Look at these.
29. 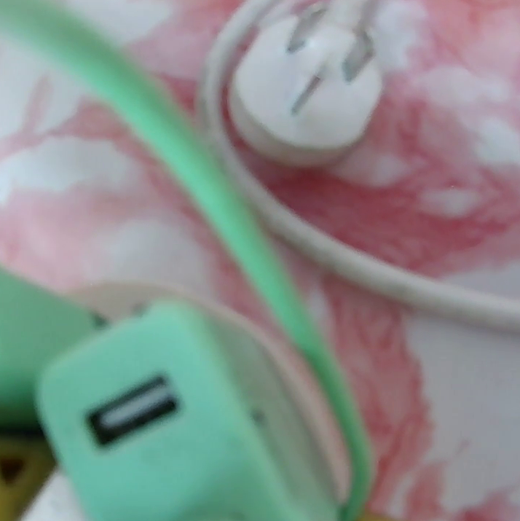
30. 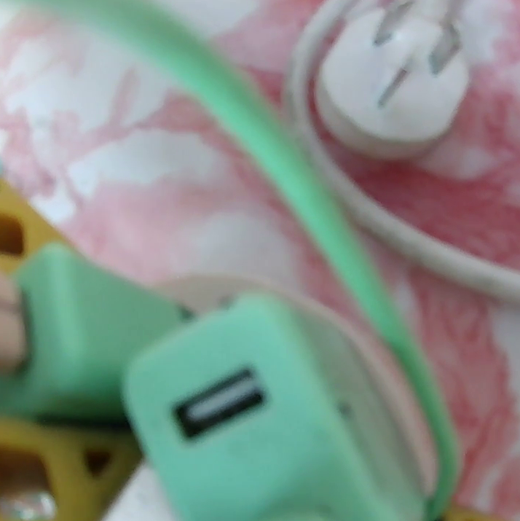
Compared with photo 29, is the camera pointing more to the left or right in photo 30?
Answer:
left
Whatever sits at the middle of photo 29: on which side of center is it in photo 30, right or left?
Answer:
right
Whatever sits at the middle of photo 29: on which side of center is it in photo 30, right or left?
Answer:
right
